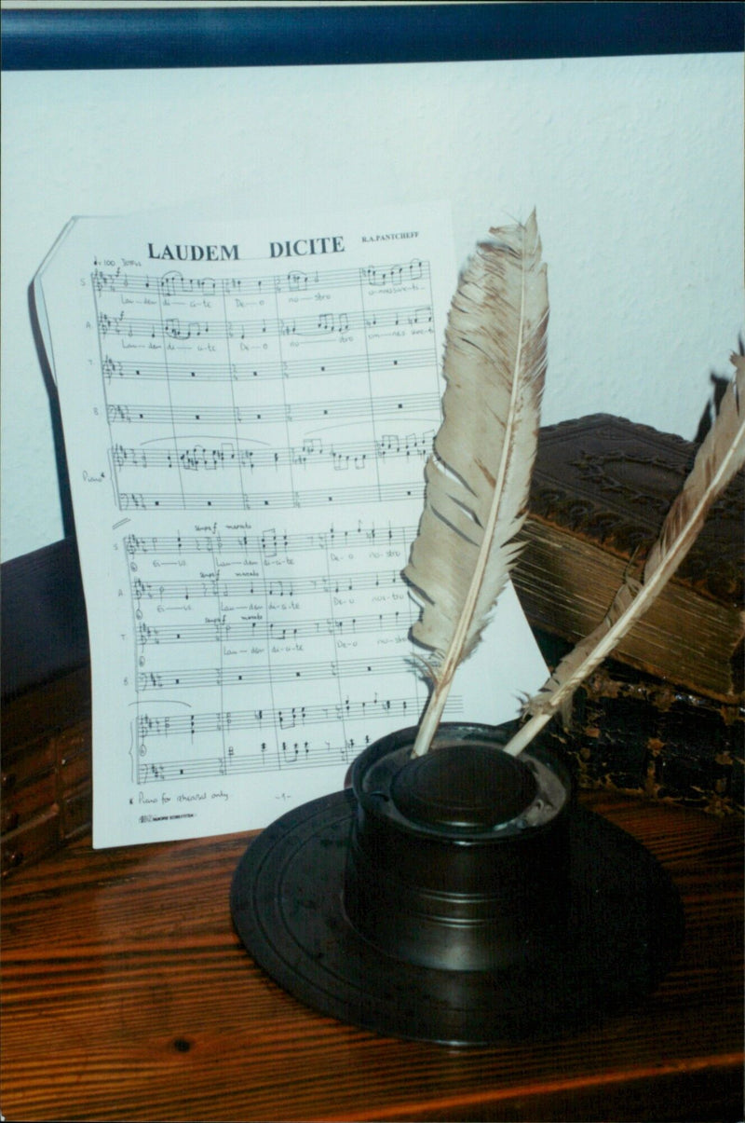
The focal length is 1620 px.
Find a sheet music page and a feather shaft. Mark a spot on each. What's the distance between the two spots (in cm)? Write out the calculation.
Sheet music page: at (255, 502), depth ~ 76.9 cm
Feather shaft: at (480, 453), depth ~ 72.1 cm
Gap across the image ~ 10.6 cm
Depth gap = 76.9 - 72.1 = 4.8 cm
Distance = sqrt(gap across the image**2 + depth gap**2) = sqrt(10.6**2 + 4.8**2) = 11.6 cm
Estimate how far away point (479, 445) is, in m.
0.724
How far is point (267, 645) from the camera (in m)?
0.763
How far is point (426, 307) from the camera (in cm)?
78.1
